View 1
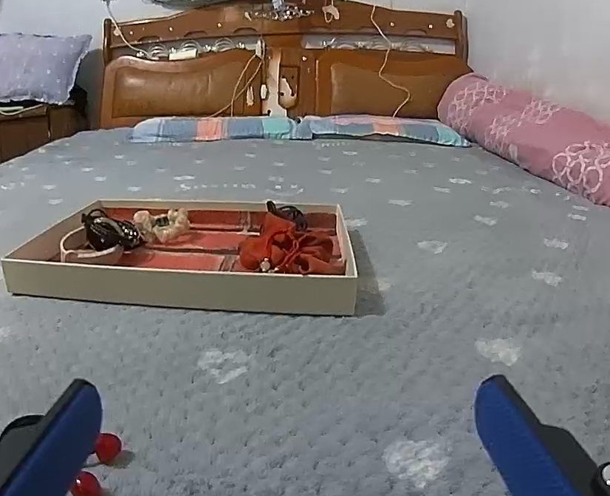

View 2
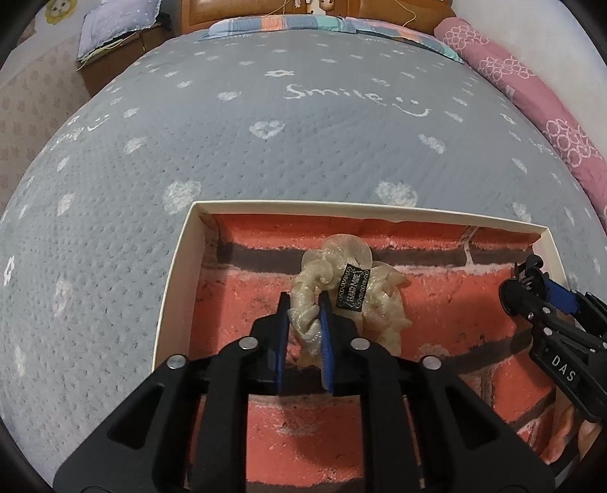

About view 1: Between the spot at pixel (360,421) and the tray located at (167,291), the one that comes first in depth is the spot at pixel (360,421).
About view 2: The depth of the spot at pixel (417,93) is 34.8cm.
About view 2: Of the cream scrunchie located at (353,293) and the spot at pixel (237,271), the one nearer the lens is the cream scrunchie located at (353,293).
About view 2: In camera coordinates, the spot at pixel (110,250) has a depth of 15.5cm.
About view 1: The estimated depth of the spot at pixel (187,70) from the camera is 194.6cm.
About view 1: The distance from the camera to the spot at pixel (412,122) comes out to 173.8cm.
